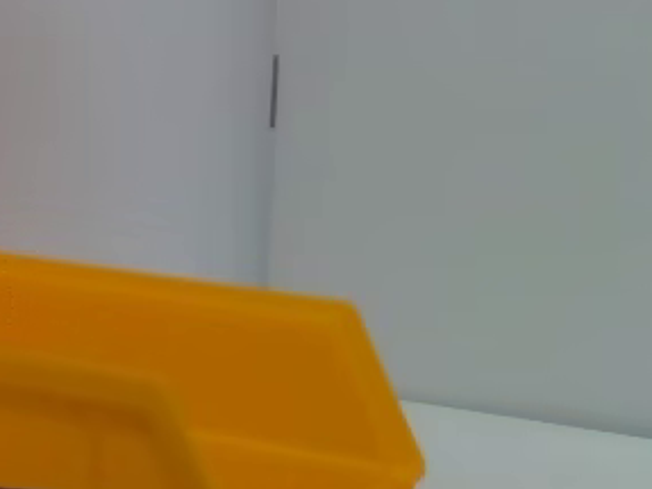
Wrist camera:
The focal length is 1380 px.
As seen in the photo, which lies farther from the camera: the surface at (489, 133) or the surface at (80, 112)? Reply in plain English.
The surface at (489, 133).
Please estimate how far the surface at (469, 151) lies from the surface at (441, 365). Reply in plain English.
Close to 12.6 centimeters.
between the surface at (89, 458) and the surface at (441, 365) which is further from camera
Reply in plain English.
The surface at (441, 365), by depth.
Tell me how far into the scene the surface at (469, 151) sits, measured from the camera. Reply in plain English.
Around 78.5 centimeters.
Tell me how far into the scene the surface at (575, 249) sits, measured from the camera. Reply in plain English.
76.7 centimeters from the camera.
Report the depth value at the surface at (648, 330). Reply in plain English.
Around 75.6 centimeters.
I want to know how far the surface at (648, 330) is from the surface at (489, 133). Reply in plain English.
14.3 centimeters or so.
